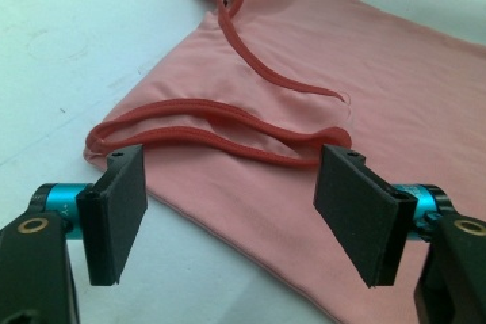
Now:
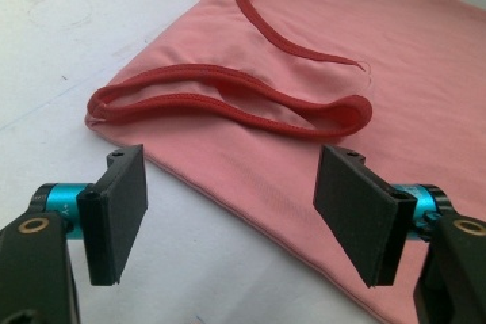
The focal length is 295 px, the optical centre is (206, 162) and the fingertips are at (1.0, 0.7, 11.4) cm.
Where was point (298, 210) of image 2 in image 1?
[285, 237]
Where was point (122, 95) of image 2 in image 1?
[118, 129]
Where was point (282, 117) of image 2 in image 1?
[269, 147]
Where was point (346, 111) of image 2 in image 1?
[327, 141]
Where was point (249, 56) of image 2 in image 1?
[237, 89]
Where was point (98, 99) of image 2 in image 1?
[95, 135]
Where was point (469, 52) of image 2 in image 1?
[441, 78]
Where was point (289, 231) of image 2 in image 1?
[276, 257]
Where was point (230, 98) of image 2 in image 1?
[221, 130]
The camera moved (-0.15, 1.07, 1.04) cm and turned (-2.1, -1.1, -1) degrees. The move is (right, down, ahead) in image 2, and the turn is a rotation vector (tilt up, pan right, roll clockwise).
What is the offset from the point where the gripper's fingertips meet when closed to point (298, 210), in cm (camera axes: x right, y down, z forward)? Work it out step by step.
Same point in image 1: (285, 237)
Lens distortion: small
Corrected for the turn = (285, 237) rotated by (2.1, 1.1, 1) degrees = (289, 227)
Shift in y = 227 - 210 = 17 px
Pixels from centre = 227 - 162 = 65 px
Depth = (focal length · move down - pixels from centre · move ahead) / shift = (295 · 1.07 - 65 · 1.04) / 17 = (315.65 - 67.6) / 17 = 248.05 / 17 = 14.6 cm
Right of the camera = (x - centre x) · depth / focal length = (298 - 206) · 14.6 / 295 = 4.6 cm
Down from the camera = (y - centre y) · depth / focal length = (210 - 162) · 14.6 / 295 = 2.4 cm
Offset = (right, down, depth) - fingertips = (4.6, 2.4, 14.6) - (1.0, 0.7, 11.4) = (3.6, 1.7, 3.2) cm
If I closed now, would that point be between the fingertips? no
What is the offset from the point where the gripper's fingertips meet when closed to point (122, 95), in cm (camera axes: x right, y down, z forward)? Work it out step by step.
Same point in image 1: (118, 129)
Lens distortion: small
Corrected for the turn = (118, 129) rotated by (2.1, 1.1, 1) degrees = (124, 117)
Shift in y = 117 - 95 = 22 px
Pixels from centre = 117 - 162 = -45 px
Depth = (focal length · move down - pixels from centre · move ahead) / shift = (295 · 1.07 - (-45) · 1.04) / 22 = (315.65 - (-46.8)) / 22 = 362.45 / 22 = 16.5 cm
Right of the camera = (x - centre x) · depth / focal length = (122 - 206) · 16.5 / 295 = -4.7 cm
Down from the camera = (y - centre y) · depth / focal length = (95 - 162) · 16.5 / 295 = -3.7 cm
Offset = (right, down, depth) - fingertips = (-4.7, -3.7, 16.5) - (1.0, 0.7, 11.4) = (-5.7, -4.4, 5.1) cm
If I closed now, would that point be between the fingertips? no
